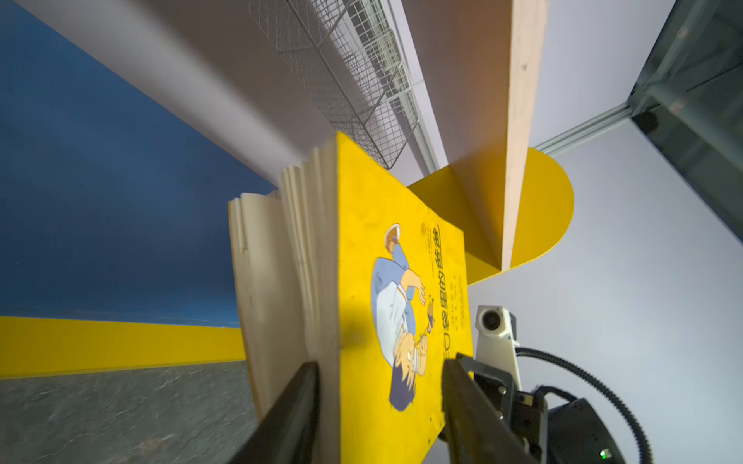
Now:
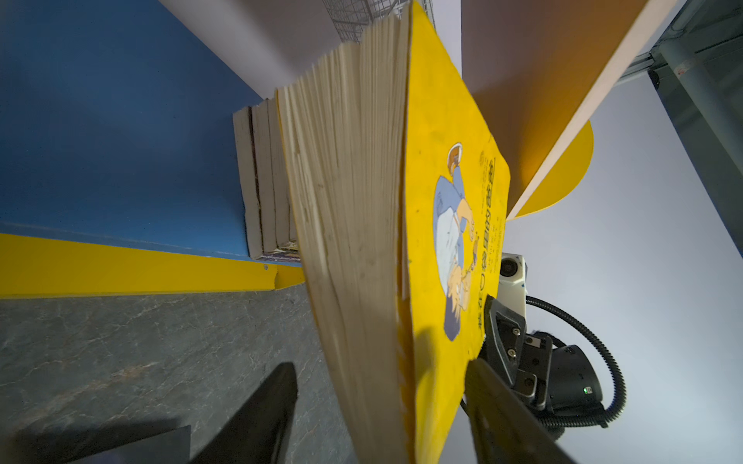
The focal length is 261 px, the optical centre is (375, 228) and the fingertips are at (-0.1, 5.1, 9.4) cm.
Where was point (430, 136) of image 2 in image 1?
[363, 228]
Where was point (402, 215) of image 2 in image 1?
[337, 305]
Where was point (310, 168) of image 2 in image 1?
[259, 262]
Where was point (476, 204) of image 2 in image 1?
[425, 270]
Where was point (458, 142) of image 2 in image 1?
[395, 223]
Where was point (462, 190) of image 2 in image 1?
[405, 261]
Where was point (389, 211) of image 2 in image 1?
[327, 304]
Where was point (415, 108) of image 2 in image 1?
[345, 211]
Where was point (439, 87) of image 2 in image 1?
[369, 187]
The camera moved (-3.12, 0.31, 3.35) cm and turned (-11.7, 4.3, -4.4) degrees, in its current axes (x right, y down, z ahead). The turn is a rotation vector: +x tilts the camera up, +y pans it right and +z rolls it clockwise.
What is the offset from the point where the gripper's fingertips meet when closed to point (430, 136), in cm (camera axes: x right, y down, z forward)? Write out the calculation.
Same point in image 1: (363, 228)
Lens distortion: small
With the camera's turn undone = (363, 228) rotated by (11.7, -4.3, 4.4) degrees = (345, 172)
Disparity in x = 345 − 430 = -85 px
Pixels from centre = 345 − 375 = -30 px
Depth = (focal length × move right − pixels from centre × move ahead) ÷ disparity = (261 × (-3.12) − (-30) × 3.35) ÷ (-85) = (-814.32 − (-100.5)) ÷ (-85) = -713.82 ÷ (-85) = 8.4 cm
Right of the camera ≈ 1.8 cm
Down from the camera ≈ -2.8 cm
From the fingertips = (right, down, depth) − fingertips = (1.8, -2.8, 8.4) − (-0.1, 5.1, 9.4) = (1.9, -7.9, -1.0) cm
Between the fingers? no
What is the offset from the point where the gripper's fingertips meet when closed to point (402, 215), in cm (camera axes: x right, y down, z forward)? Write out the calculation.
Same point in image 1: (337, 305)
Lens distortion: small
With the camera's turn undone = (337, 305) rotated by (11.7, -4.3, 4.4) degrees = (315, 247)
Disparity in x = 315 − 402 = -87 px
Pixels from centre = 315 − 375 = -60 px
Depth = (focal length × move right − pixels from centre × move ahead) ÷ disparity = (261 × (-3.12) − (-60) × 3.35) ÷ (-87) = (-814.32 − (-201)) ÷ (-87) = -613.32 ÷ (-87) = 7.0 cm
Right of the camera = (x − centre x) × depth ÷ focal length = (402 − 375) × 7.0 ÷ 261 = 0.7 cm
Down from the camera = (y − centre y) × depth ÷ focal length = (215 − 228) × 7.0 ÷ 261 = -0.3 cm
From the fingertips = (right, down, depth) − fingertips = (0.7, -0.3, 7.0) − (-0.1, 5.1, 9.4) = (0.8, -5.4, -2.4) cm
Between the fingers? no
